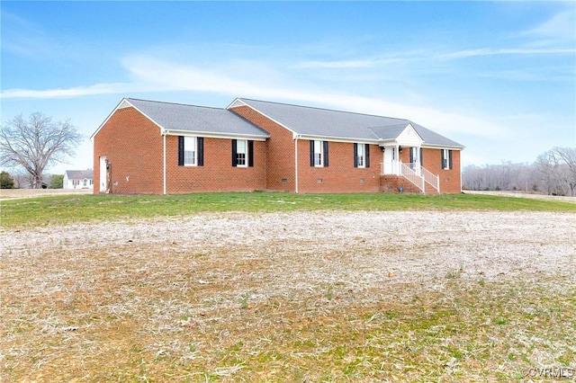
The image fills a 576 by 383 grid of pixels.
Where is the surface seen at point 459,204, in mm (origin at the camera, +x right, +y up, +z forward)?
(7511, -572, 21781)

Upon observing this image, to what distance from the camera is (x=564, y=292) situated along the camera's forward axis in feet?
20.1

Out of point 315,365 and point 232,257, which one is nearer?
point 315,365

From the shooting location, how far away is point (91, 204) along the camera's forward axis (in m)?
17.9

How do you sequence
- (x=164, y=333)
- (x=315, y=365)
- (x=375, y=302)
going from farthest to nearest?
(x=375, y=302) → (x=164, y=333) → (x=315, y=365)

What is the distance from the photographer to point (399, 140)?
29781 mm

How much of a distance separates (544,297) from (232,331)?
375 centimetres

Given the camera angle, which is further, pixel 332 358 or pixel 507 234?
pixel 507 234

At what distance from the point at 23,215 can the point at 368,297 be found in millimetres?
12881

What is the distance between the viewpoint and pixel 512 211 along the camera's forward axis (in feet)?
66.1

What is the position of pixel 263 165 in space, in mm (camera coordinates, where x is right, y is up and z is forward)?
(-1370, 1420, 27516)

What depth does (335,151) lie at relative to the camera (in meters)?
28.0

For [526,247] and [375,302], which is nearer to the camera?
[375,302]

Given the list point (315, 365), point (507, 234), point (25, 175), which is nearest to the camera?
point (315, 365)

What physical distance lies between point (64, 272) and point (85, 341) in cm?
304

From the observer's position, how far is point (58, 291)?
605 centimetres

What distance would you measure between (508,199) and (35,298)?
1031 inches

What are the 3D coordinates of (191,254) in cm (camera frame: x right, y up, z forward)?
(-166, -109, 855)

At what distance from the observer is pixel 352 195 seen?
963 inches

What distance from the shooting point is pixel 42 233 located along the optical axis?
11.3 m

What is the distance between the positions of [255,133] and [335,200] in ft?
26.6

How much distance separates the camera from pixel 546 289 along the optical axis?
20.5ft

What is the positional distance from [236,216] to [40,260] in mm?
7082
